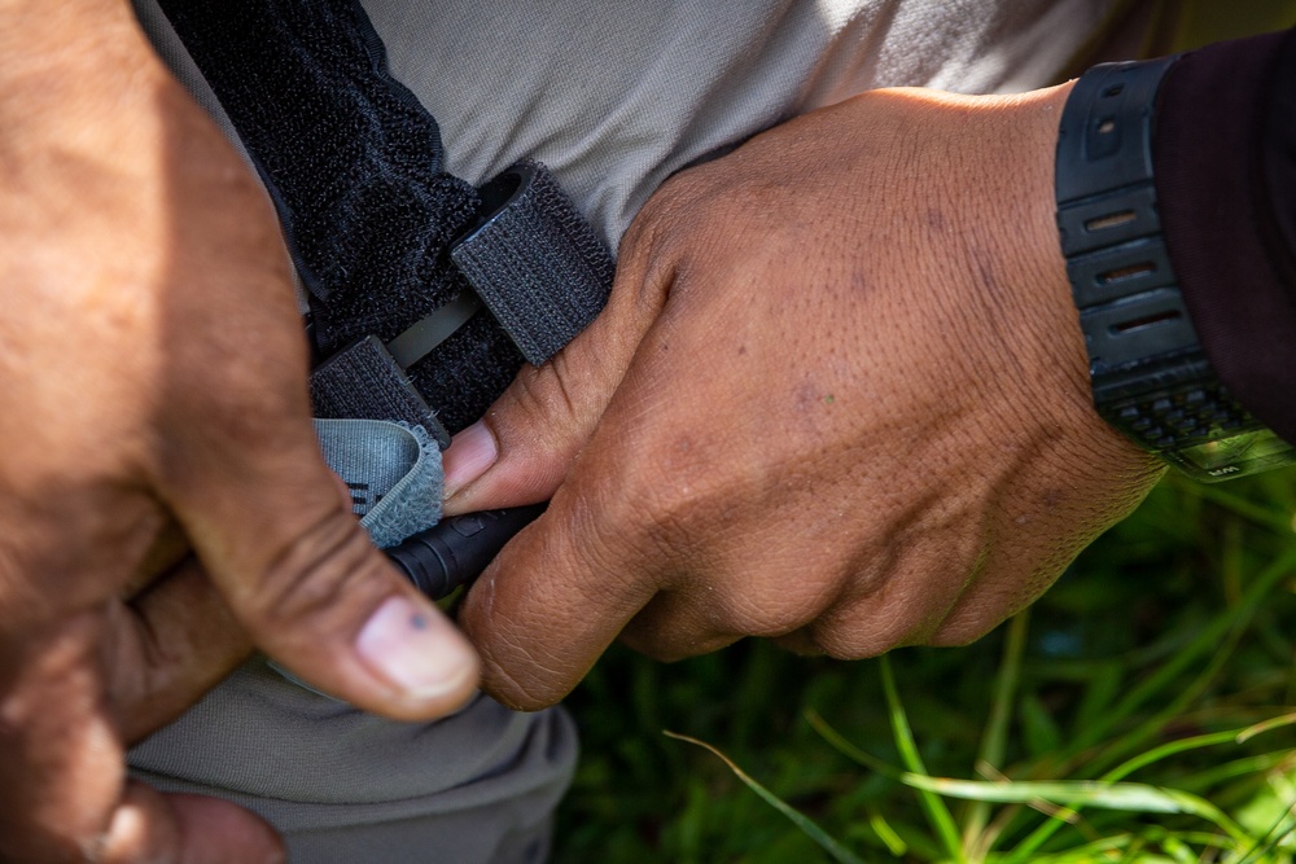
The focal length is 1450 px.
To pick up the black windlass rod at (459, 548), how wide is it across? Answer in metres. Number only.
0.014
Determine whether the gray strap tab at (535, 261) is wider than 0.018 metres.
yes
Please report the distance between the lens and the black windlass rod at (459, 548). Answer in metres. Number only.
0.316
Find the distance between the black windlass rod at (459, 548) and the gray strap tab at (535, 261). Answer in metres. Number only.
0.065
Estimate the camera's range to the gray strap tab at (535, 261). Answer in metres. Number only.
0.310
